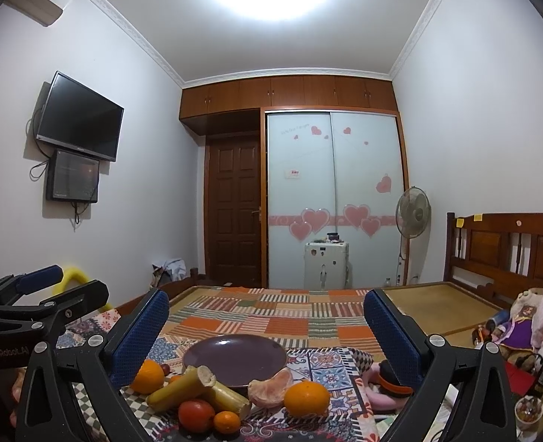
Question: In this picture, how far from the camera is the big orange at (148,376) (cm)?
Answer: Maybe 25.2 cm.

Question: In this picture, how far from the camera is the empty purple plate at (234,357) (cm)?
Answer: Approximately 39.5 cm.

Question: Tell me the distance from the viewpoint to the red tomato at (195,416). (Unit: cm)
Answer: Somewhere near 19.3 cm.

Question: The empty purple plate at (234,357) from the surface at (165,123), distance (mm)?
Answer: It comes to 2467 mm.

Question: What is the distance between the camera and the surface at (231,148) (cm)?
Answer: About 302.0 cm from the camera.

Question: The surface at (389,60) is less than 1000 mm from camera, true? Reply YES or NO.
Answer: NO

